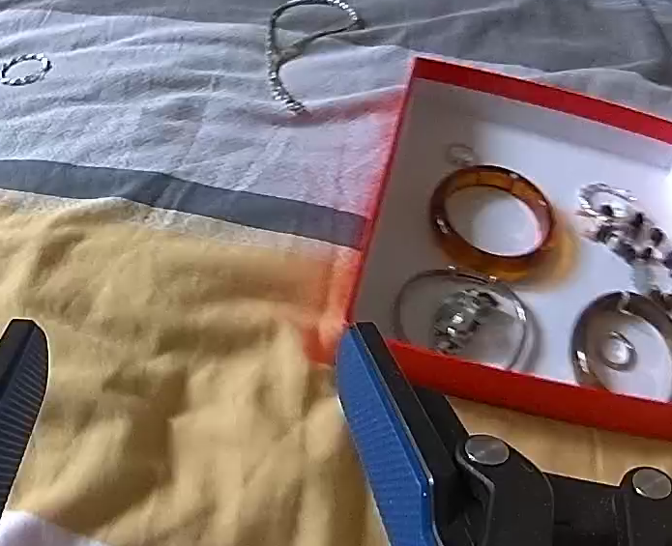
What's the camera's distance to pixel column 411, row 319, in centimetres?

29.3 cm

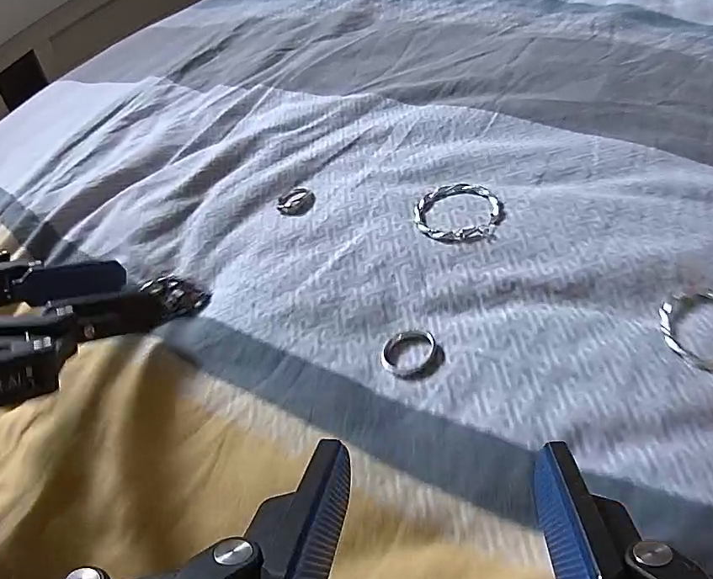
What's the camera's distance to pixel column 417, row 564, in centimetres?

13.5 cm

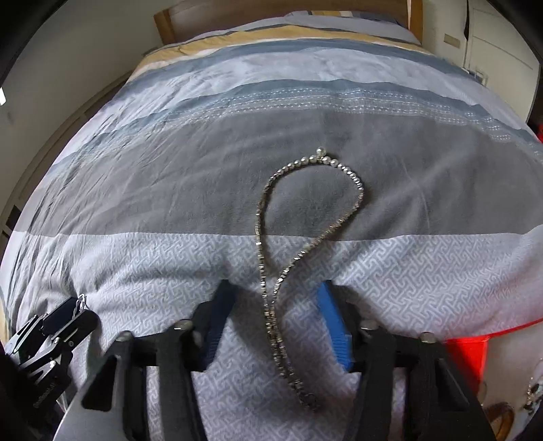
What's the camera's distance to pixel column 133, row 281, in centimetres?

11.7 cm

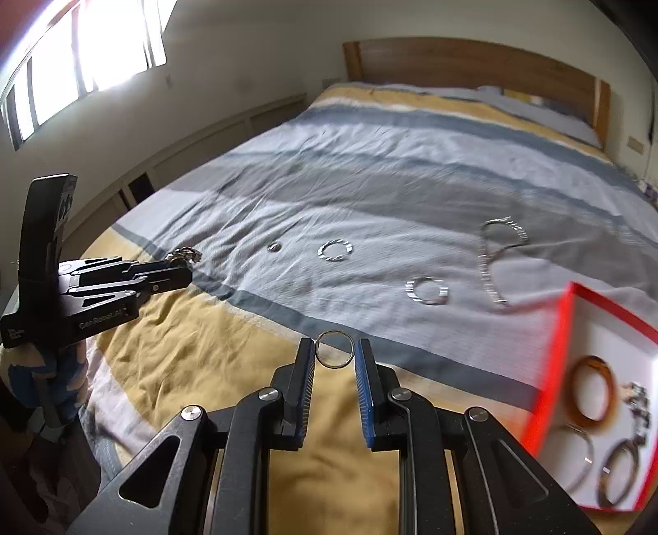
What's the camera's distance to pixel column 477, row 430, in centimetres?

5.7 cm

